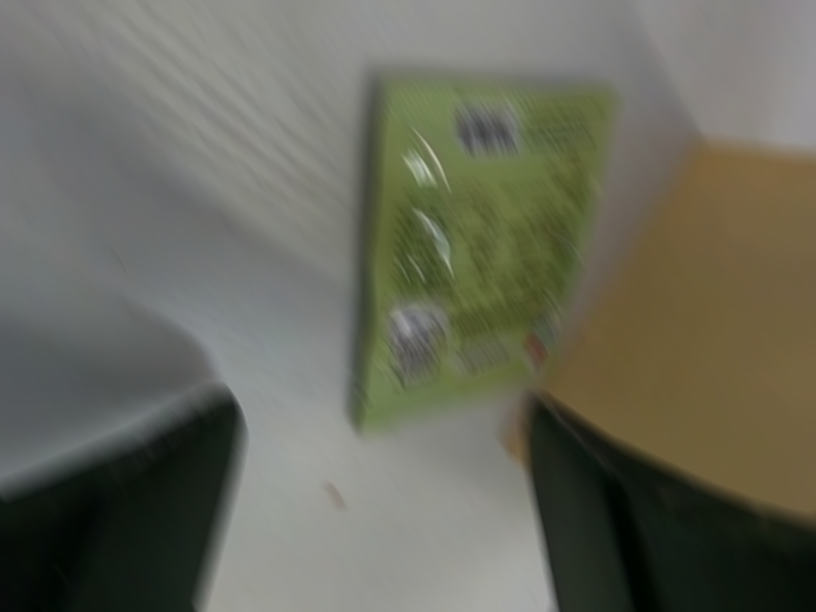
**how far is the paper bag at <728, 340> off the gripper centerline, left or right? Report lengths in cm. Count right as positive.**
12.0

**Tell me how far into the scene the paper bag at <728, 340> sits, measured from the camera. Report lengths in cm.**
20.5

